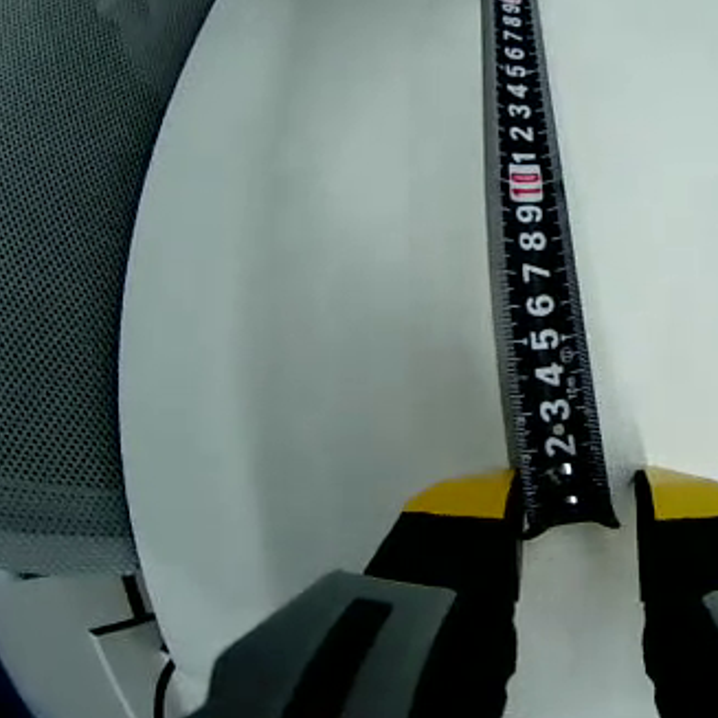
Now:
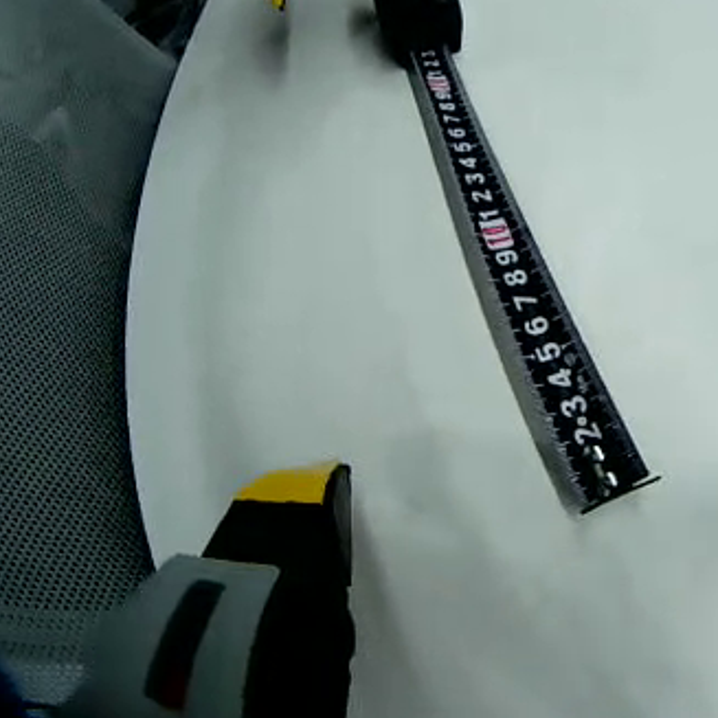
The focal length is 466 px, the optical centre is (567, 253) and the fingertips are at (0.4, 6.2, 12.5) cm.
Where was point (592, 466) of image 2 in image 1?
[552, 486]
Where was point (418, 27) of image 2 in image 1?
out of view
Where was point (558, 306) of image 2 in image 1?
[571, 287]
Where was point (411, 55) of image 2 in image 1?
out of view
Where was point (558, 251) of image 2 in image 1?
[594, 213]
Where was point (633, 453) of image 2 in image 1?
[603, 482]
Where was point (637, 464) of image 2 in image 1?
[603, 495]
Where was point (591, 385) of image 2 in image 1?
[580, 392]
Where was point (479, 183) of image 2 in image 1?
[523, 117]
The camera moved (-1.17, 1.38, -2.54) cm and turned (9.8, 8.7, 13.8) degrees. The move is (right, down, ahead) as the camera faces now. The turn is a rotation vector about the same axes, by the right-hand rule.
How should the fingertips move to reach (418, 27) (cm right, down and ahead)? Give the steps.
In image 1: out of view, so can't triangulate
Estimated depth ≈ 22.1 cm
Right of the camera ≈ -8.1 cm
Down from the camera ≈ -12.2 cm
From the fingertips = (right, down, depth) − fingertips = (-8.1, -12.2, 22.1) − (0.4, 6.2, 12.5) = (-8.5, -18.4, 9.6) cm
Between the fingers? no
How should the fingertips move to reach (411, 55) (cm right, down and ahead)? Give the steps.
In image 1: out of view, so can't triangulate
Estimated depth ≈ 23.1 cm
Right of the camera ≈ -8.6 cm
Down from the camera ≈ -10.9 cm
From the fingertips = (right, down, depth) − fingertips = (-8.6, -10.9, 23.1) − (0.4, 6.2, 12.5) = (-9.0, -17.1, 10.6) cm
Between the fingers? no
